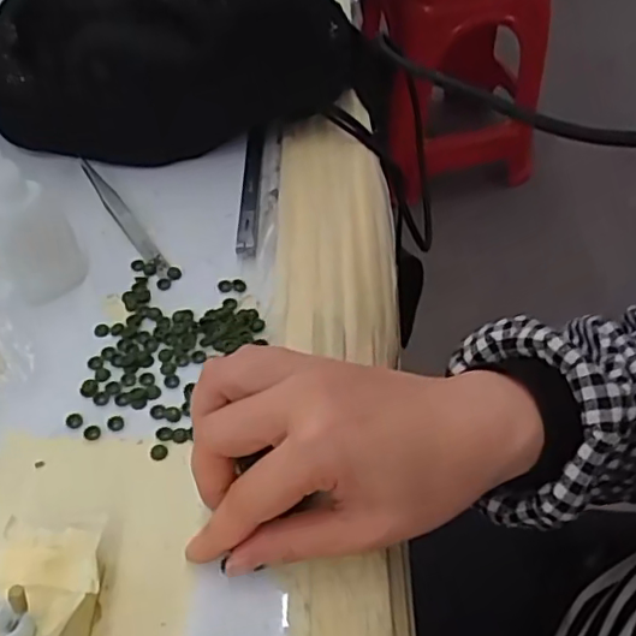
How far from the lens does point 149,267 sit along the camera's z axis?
393 millimetres

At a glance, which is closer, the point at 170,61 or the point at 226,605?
the point at 226,605

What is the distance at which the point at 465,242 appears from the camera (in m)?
1.548

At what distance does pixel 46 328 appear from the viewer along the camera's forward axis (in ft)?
1.166

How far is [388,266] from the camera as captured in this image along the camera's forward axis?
0.411 metres

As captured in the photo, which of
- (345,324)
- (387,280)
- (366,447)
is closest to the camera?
(366,447)

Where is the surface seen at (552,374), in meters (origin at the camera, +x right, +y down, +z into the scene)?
(0.100, 0.025, 0.299)

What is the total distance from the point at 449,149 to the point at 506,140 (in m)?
0.137

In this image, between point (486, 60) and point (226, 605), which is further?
point (486, 60)

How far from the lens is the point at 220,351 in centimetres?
35.2

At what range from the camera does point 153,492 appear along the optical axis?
0.300m

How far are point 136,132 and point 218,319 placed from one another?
180 millimetres

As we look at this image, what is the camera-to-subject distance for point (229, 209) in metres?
0.431

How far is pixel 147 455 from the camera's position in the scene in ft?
1.027

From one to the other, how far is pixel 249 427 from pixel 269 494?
2.7cm

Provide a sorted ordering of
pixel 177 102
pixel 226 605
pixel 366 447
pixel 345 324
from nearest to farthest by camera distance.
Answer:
1. pixel 366 447
2. pixel 226 605
3. pixel 345 324
4. pixel 177 102

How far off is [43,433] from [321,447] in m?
0.159

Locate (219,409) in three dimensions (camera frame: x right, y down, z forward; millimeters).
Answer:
(-40, 37, 266)

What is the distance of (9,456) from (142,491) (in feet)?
0.230

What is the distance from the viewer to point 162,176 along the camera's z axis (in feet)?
1.485

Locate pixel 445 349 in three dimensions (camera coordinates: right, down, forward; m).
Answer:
(0.252, 0.067, 1.380)

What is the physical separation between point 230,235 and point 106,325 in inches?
3.78

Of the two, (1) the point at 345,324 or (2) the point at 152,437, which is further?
(1) the point at 345,324
